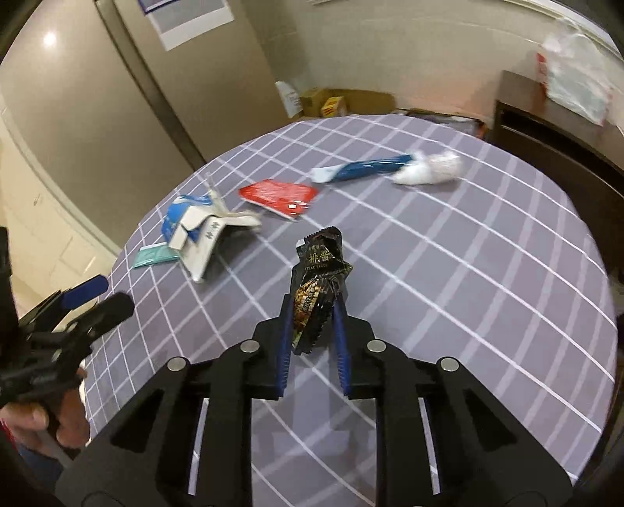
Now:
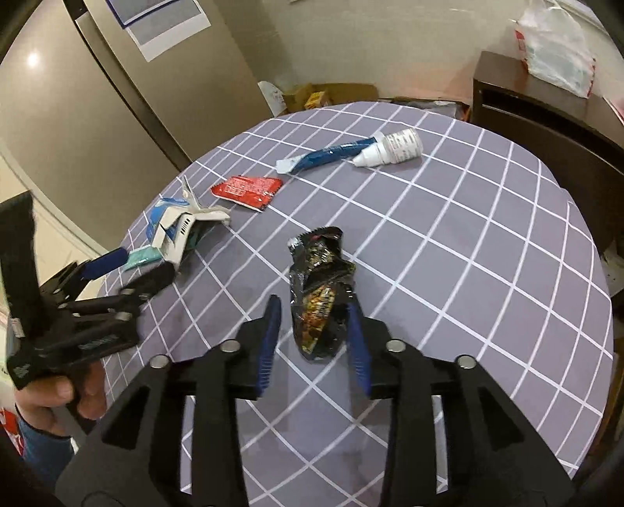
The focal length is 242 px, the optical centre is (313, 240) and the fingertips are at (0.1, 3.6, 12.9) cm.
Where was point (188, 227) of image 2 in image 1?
[217, 231]
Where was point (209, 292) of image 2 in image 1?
[234, 301]
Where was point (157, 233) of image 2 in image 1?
[176, 233]
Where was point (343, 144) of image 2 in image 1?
[383, 159]
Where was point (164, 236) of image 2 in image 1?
[185, 237]
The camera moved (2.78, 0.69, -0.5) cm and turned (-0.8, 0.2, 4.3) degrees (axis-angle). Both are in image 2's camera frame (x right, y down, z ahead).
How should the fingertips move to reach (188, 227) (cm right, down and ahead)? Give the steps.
Match in image 1: (217, 231)
Lens distortion: too large to triangulate
Depth by eye ~ 17.7 cm
Right of the camera ~ -10.1 cm
Down from the camera ~ -1.1 cm
Offset = (right, down, depth) - fingertips = (-10.1, -1.1, 17.7) - (0.1, 3.6, 12.9) = (-10.2, -4.7, 4.8) cm
Between the fingers? no
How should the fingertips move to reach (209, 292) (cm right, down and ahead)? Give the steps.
Match in image 1: (234, 301)
Lens distortion: too large to triangulate
Depth by eye ~ 17.9 cm
Right of the camera ~ -8.4 cm
Down from the camera ~ 4.2 cm
Offset = (right, down, depth) - fingertips = (-8.4, 4.2, 17.9) - (0.1, 3.6, 12.9) = (-8.5, 0.6, 5.0) cm
Between the fingers? no
